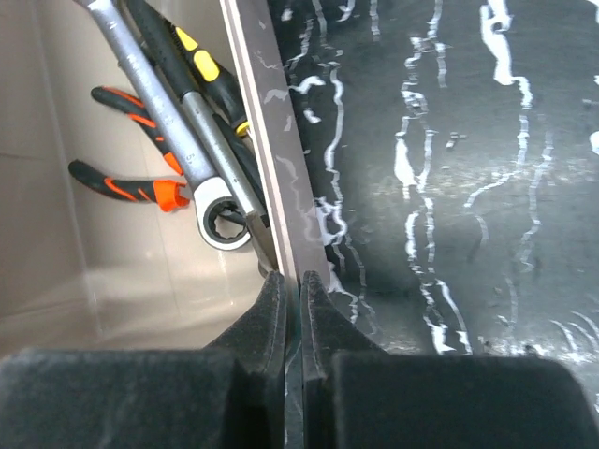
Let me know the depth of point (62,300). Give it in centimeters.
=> around 24.0 cm
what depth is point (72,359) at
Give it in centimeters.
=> around 3.4 cm
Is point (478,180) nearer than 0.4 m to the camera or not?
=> yes
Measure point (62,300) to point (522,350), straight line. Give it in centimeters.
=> around 26.3 cm
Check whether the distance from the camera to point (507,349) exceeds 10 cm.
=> yes
